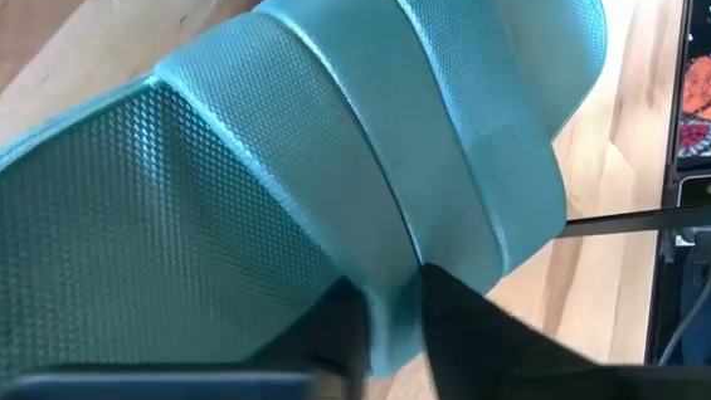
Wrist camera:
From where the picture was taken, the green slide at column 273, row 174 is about 9.4 centimetres away.
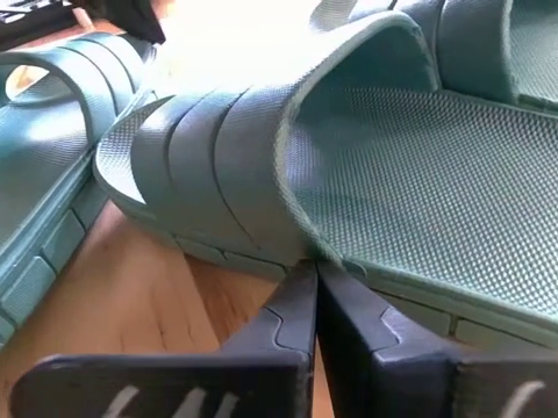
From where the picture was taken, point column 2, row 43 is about 36.9 centimetres away.
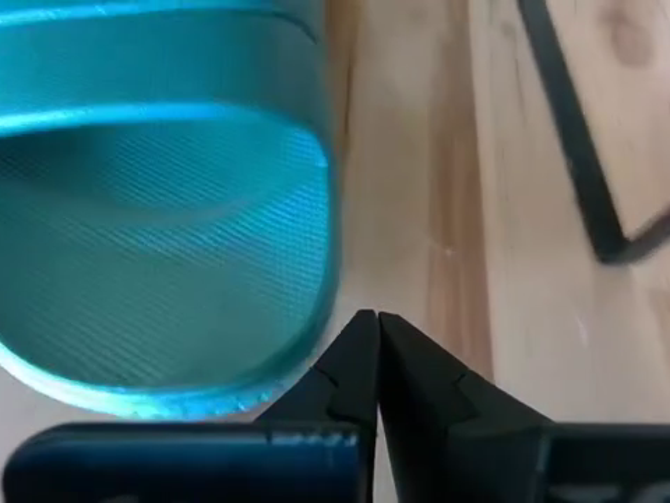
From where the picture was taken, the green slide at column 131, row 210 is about 12.2 centimetres away.
